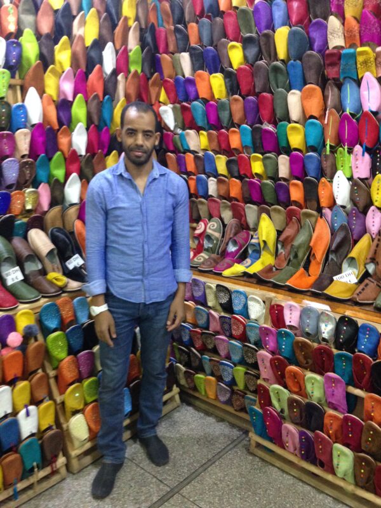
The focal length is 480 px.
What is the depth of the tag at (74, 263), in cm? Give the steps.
Endpoints: (67, 268), (81, 257)
True size ≈ 9.4 cm
Apparent size = √((81 - 67)² + (268 - 257)²) = 18 px
Distance from the camera = focal length × true size / apparent size = 480 × 9.4 / 18 = 250.7 cm
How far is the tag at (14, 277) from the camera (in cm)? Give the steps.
Endpoints: (4, 279), (21, 272)
True size ≈ 9.1 cm
Apparent size = √((21 - 4)² + (279 - 272)²) = 18 px
Distance from the camera = focal length × true size / apparent size = 480 × 9.1 / 18 = 242.7 cm
